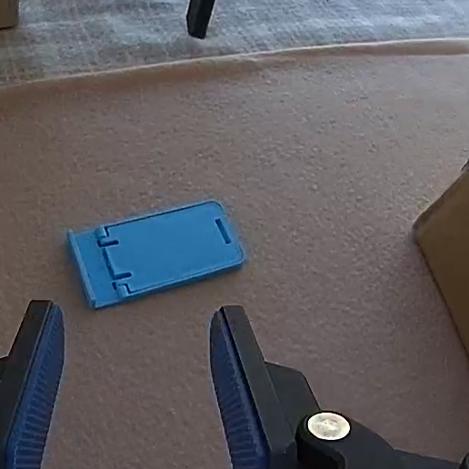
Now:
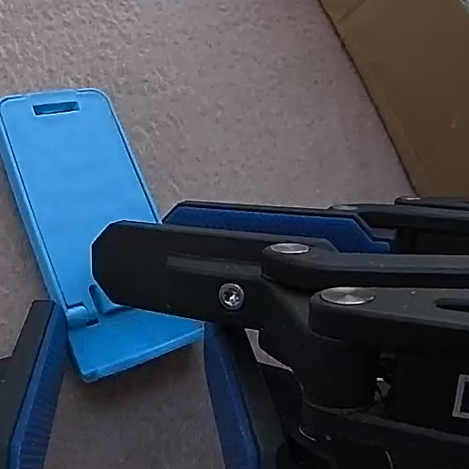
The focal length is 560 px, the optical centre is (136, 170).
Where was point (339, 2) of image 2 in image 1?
out of view
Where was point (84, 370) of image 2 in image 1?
out of view
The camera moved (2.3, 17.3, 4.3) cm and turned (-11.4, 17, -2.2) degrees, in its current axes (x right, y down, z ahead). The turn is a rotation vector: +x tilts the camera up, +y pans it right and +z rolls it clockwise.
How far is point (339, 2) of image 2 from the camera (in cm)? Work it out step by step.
In image 1: out of view, so can't triangulate
Depth by eye ≈ 22.7 cm
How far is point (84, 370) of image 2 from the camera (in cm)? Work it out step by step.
In image 1: out of view, so can't triangulate
Depth by eye ≈ 12.4 cm
